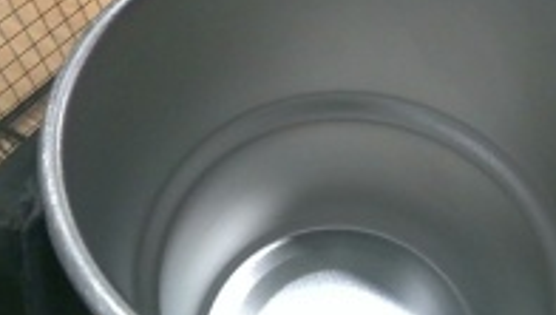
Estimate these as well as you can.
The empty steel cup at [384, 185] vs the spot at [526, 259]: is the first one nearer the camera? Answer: No
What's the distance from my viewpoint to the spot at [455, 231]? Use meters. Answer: The camera is 0.120 m from the spot at [455, 231].
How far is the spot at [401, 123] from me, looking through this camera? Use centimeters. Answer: 11.8 cm, roughly.
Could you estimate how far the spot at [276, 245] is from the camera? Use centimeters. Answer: It's 13.1 cm away.
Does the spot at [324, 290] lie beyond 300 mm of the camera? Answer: No
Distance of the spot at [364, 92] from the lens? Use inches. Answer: Estimated at 4.6 in.
